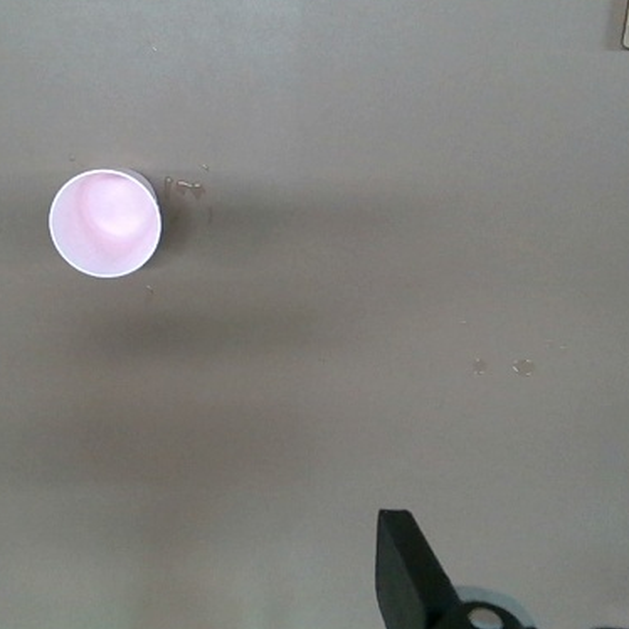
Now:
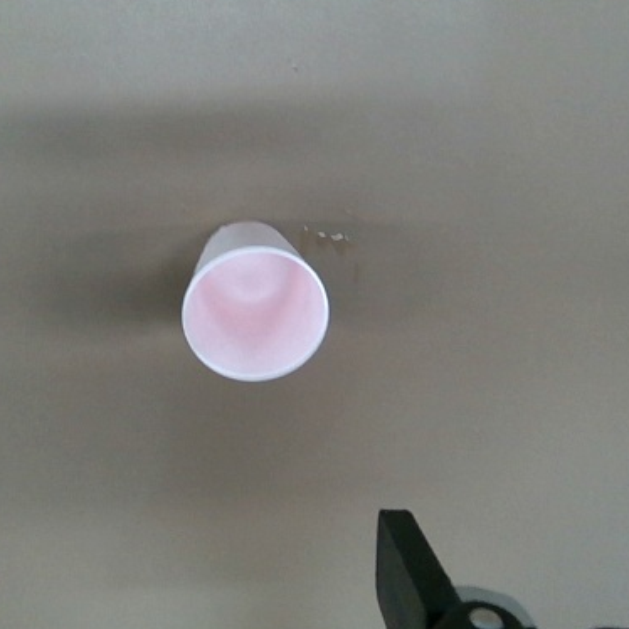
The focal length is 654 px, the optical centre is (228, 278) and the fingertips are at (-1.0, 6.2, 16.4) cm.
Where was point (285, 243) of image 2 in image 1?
[138, 177]
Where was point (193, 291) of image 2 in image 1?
[58, 201]
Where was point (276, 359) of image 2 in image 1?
[124, 263]
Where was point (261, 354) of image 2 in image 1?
[112, 258]
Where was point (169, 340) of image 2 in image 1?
[59, 264]
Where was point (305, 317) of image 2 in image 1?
[149, 233]
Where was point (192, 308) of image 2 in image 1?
[60, 219]
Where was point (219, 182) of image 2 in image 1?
[99, 137]
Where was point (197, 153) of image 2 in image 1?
[81, 114]
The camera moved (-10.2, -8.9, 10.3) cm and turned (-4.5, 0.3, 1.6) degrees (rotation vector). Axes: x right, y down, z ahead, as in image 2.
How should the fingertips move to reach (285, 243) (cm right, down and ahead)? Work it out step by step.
Match in image 1: (138, 177)
Lens distortion: small
Without the rotation = (138, 177) rotated by (4.5, -0.3, -1.6) degrees = (130, 126)
Parallax in x = 130 - 285 = -155 px
Pixels from centre = 130 - 228 = -98 px
Depth = (focal length · move right - pixels from centre · move ahead) / parallax = (654 · (-10.2) - (-98) · 10.3) / (-155) = (-6670.8 - (-1009.4)) / (-155) = -5661.4 / (-155) = 36.5 cm
Right of the camera = (x - centre x) · depth / focal length = (285 - 228) · 36.5 / 654 = 3.2 cm
Down from the camera = (y - centre y) · depth / focal length = (243 - 278) · 36.5 / 654 = -2.0 cm
Offset = (right, down, depth) - fingertips = (3.2, -2.0, 36.5) - (-1.0, 6.2, 16.4) = (4.2, -8.2, 20.1) cm
Between the fingers? no
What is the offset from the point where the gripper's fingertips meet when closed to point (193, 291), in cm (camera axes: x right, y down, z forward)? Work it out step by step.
Match in image 1: (58, 201)
Lens distortion: small
Without the rotation = (58, 201) rotated by (4.5, -0.3, -1.6) degrees = (49, 153)
Parallax in x = 49 - 193 = -144 px
Pixels from centre = 49 - 228 = -179 px
Depth = (focal length · move right - pixels from centre · move ahead) / parallax = (654 · (-10.2) - (-179) · 10.3) / (-144) = (-6670.8 - (-1843.7)) / (-144) = -4827.1 / (-144) = 33.5 cm
Right of the camera = (x - centre x) · depth / focal length = (193 - 228) · 33.5 / 654 = -1.8 cm
Down from the camera = (y - centre y) · depth / focal length = (291 - 278) · 33.5 / 654 = 0.7 cm
Offset = (right, down, depth) - fingertips = (-1.8, 0.7, 33.5) - (-1.0, 6.2, 16.4) = (-0.8, -5.5, 17.1) cm
Between the fingers? no
